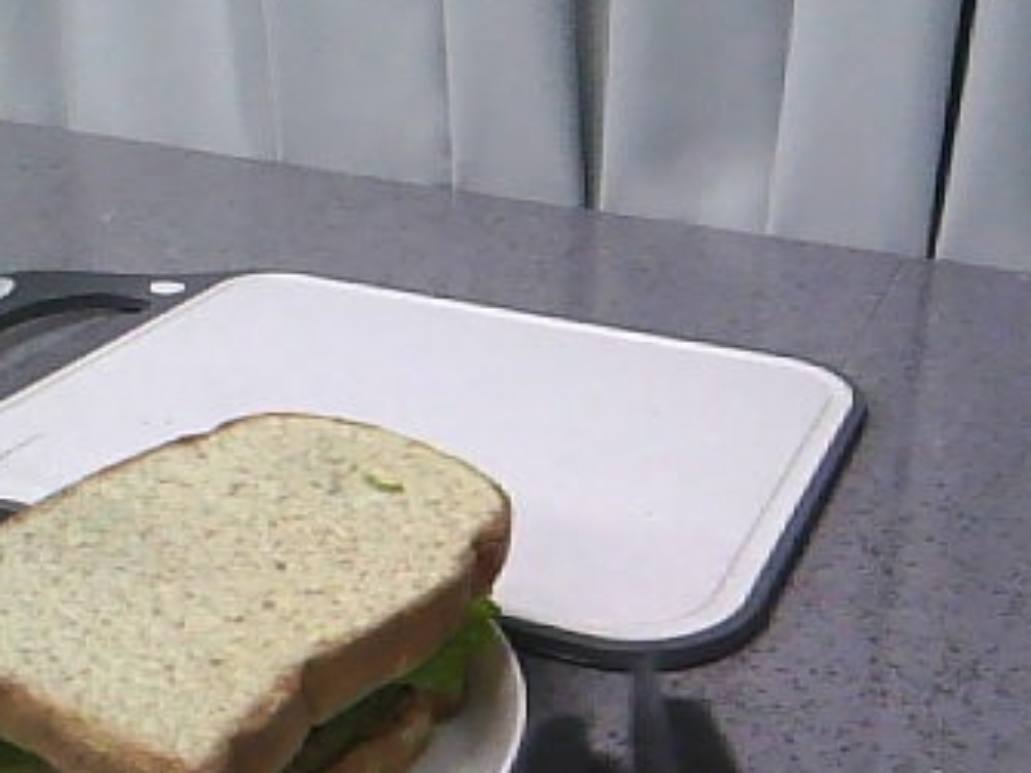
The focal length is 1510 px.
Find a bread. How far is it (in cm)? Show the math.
Location: (161, 623)
Edges: (2, 735), (497, 487)
Span in the image = √((497 − 2)² + (735 − 487)²) = 554 px
Physical span ≈ 13.7 cm
Depth = focal length × physical span / span in the image = 1510 × 13.7 / 554 = 37.3 cm
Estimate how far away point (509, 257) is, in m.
0.78
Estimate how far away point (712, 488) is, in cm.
54.3
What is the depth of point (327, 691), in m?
0.34
